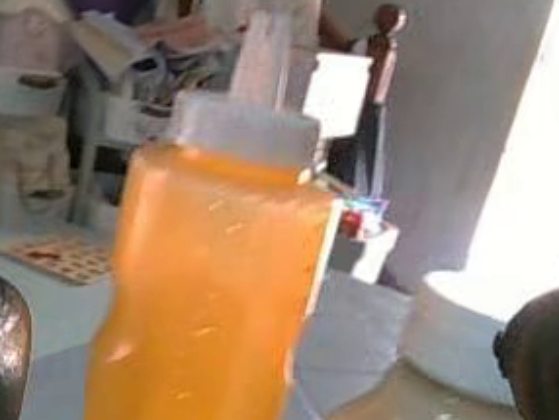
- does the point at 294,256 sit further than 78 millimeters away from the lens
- yes
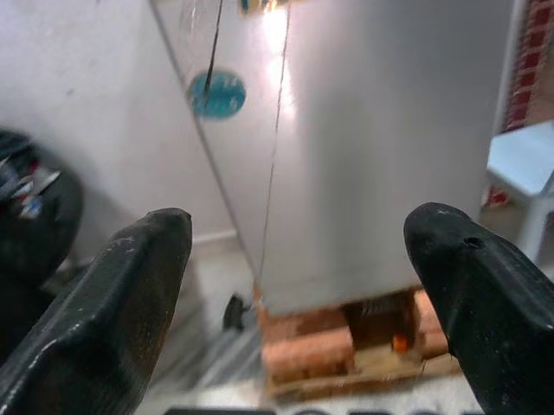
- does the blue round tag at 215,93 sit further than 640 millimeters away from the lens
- no
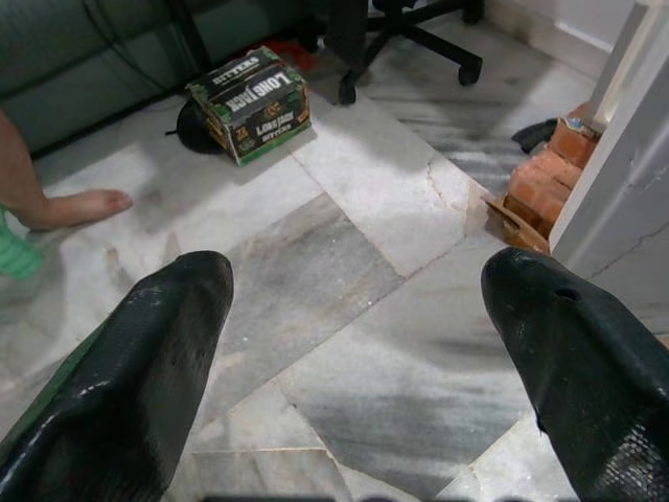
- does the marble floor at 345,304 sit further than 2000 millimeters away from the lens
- no
